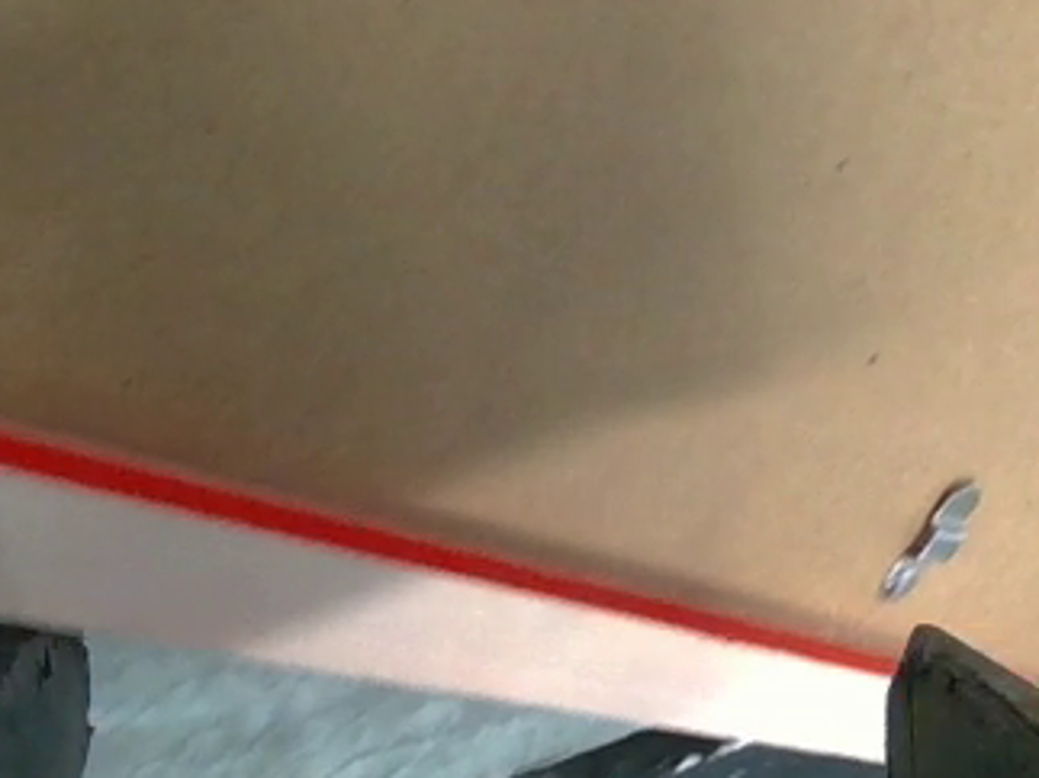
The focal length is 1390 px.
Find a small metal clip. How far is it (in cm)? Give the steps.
Position in the image: (940, 541)
Edge pixels: (895, 598), (975, 489)
Size in the image = √((975 − 895)² + (598 − 489)²) = 135 px
True size ≈ 2.2 cm
Distance from the camera = focal length × true size / size in the image = 1390 × 2.2 / 135 = 22.7 cm
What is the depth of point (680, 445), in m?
0.180
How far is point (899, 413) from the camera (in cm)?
19.9
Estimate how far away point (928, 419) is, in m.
0.204
